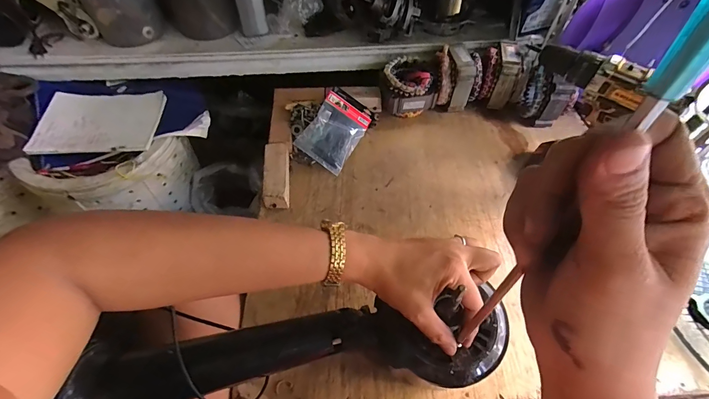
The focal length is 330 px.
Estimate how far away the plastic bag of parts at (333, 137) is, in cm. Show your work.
Edge pixels: (355, 99), (314, 161)
Physical size ≈ 14.5 cm
Apparent size = √((355 − 314)² + (161 − 99)²) = 74 px
Distance from the camera = focal length × physical size / apparent size = 330 × 14.5 / 74 = 64.7 cm
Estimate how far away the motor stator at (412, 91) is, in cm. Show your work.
Edge pixels: (409, 56), (409, 117)
Physical size ≈ 12.9 cm
Apparent size = 117 − 56 = 61 px
Distance from the camera = focal length × physical size / apparent size = 330 × 12.9 / 61 = 69.8 cm
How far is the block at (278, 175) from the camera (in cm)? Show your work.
Edge pixels: (276, 142), (275, 208)
Physical size ≈ 11.8 cm
Apparent size = √((276 − 275)² + (208 − 142)²) = 66 px
Distance from the camera = focal length × physical size / apparent size = 330 × 11.8 / 66 = 59.0 cm
